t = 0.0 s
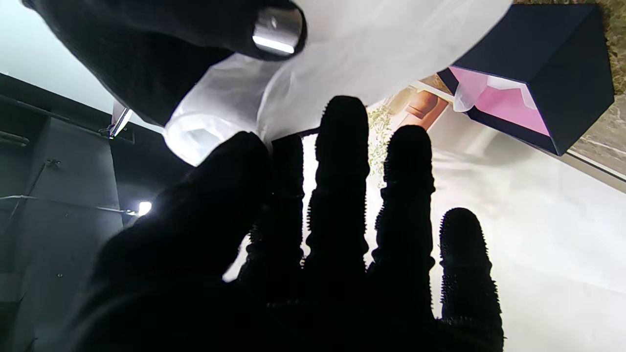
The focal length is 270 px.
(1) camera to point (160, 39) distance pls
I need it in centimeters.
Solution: Somewhere near 11.2 centimetres.
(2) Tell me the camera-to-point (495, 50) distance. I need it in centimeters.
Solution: 24.4 centimetres from the camera.
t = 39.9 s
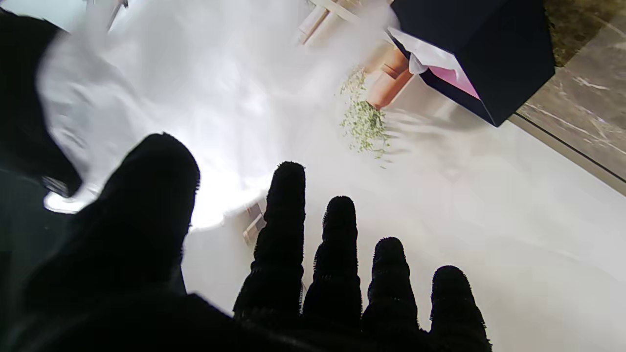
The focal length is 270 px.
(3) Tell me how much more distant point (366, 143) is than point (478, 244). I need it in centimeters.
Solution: 20.4 centimetres more distance.
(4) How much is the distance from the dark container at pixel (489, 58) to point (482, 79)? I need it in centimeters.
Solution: About 1.9 centimetres apart.
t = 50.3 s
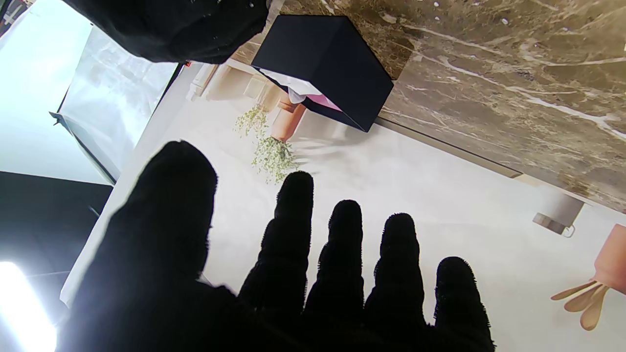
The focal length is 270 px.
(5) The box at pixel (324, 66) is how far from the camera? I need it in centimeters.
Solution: About 27.4 centimetres from the camera.
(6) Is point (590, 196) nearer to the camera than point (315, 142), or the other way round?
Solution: That would be point (590, 196).
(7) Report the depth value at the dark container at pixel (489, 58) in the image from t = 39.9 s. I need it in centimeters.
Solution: Approximately 22.2 centimetres.
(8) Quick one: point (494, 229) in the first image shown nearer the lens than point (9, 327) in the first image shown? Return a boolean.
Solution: true
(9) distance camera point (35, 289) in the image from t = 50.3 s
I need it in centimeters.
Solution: Close to 222.3 centimetres.
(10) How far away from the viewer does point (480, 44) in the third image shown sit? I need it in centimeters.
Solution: Somewhere near 20.7 centimetres.
